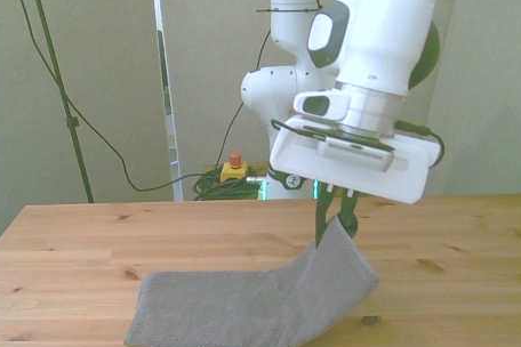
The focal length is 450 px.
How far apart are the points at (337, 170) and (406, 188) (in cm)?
8.8
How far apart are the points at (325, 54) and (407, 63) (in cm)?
10.3
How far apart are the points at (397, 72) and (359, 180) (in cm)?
13.5
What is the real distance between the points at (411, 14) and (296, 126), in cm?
17.1
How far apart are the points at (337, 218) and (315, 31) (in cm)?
24.8
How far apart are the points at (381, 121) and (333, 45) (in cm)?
11.4
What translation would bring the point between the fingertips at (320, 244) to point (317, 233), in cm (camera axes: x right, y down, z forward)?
-0.8, -1.6, -1.6
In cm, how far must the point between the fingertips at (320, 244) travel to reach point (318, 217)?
4.6
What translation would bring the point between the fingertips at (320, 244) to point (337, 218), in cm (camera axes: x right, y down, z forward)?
1.7, -3.6, -3.1
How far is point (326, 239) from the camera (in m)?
0.62
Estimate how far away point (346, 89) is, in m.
0.53
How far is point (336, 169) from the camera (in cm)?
57.5
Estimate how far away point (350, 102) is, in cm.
52.3
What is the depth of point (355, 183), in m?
0.57
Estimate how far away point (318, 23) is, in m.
0.58
